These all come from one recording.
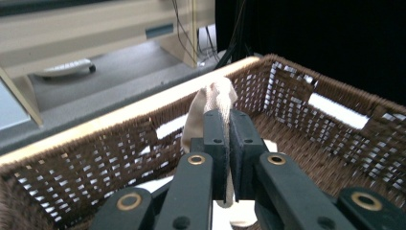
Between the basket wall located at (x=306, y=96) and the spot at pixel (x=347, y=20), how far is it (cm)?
103.7cm
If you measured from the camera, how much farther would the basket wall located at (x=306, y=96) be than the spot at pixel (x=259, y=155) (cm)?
24.4cm
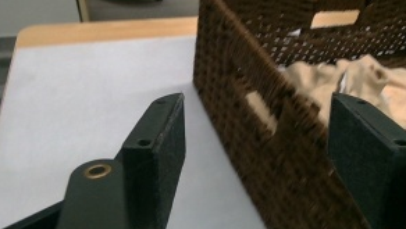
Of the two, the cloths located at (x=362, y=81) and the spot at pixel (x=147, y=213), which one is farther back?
The cloths located at (x=362, y=81)
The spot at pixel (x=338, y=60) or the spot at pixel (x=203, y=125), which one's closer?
The spot at pixel (x=203, y=125)
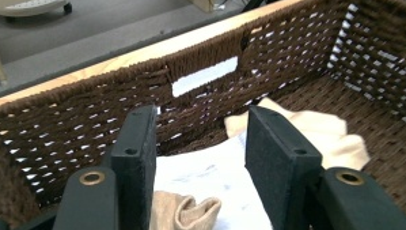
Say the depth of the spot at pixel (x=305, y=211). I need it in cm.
7.9cm
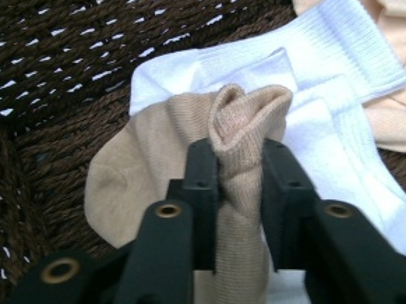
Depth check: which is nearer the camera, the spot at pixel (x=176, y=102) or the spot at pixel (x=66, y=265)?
The spot at pixel (x=66, y=265)
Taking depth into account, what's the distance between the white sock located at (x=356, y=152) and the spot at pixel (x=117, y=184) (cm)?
12.2cm
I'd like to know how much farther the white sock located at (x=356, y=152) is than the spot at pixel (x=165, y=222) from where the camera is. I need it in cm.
7.9cm
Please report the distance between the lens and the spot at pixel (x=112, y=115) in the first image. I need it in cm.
42.9cm
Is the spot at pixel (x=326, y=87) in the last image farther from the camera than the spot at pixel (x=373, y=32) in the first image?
No
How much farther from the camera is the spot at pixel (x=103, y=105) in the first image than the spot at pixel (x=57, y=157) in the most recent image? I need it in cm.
124.3cm
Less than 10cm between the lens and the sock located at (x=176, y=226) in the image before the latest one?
No
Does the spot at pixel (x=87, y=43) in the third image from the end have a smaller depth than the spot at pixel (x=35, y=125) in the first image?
Yes
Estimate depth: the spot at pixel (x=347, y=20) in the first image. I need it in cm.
105.6cm
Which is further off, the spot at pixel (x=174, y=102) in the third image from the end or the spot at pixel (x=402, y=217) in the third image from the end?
The spot at pixel (x=174, y=102) in the third image from the end
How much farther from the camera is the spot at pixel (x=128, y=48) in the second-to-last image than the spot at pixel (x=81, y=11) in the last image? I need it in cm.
134.1cm
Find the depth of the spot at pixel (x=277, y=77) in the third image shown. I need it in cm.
34.8cm
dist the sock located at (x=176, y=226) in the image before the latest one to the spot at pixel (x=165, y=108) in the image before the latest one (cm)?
11.7cm
